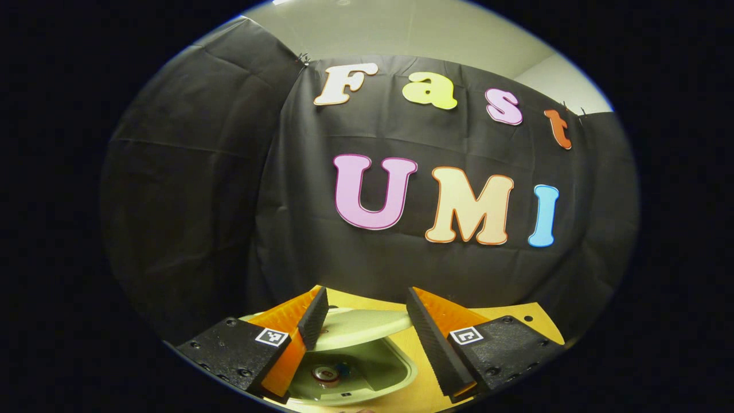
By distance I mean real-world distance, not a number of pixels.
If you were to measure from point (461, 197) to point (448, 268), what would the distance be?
29.3cm

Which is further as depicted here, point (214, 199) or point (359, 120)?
point (359, 120)

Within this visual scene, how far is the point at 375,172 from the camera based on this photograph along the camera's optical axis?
1.988ft

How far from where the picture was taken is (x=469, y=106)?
0.526m

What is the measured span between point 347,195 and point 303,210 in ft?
0.665

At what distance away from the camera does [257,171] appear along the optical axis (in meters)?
0.613

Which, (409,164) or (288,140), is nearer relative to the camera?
(409,164)

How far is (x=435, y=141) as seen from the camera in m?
0.563

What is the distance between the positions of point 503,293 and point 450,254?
1.216 feet

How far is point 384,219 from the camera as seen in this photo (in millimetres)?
614

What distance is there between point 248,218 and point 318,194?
31.2cm

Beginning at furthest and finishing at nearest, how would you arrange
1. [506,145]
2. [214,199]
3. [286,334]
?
1. [506,145]
2. [214,199]
3. [286,334]

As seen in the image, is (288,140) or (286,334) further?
(288,140)

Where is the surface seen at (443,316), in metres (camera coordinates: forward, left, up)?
(0.087, -0.048, -0.077)

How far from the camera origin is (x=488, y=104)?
501mm

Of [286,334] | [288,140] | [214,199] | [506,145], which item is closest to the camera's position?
[286,334]

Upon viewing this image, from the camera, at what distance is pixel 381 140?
1.959ft

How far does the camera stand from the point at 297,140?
0.665 metres

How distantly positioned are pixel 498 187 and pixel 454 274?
0.396 metres

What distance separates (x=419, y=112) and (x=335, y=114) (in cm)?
32.8

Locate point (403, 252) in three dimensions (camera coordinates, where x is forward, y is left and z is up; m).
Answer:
(0.615, -0.130, -0.177)

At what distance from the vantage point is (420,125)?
57.0 cm

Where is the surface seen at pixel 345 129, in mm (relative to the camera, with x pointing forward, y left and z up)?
(620, 82, 336)
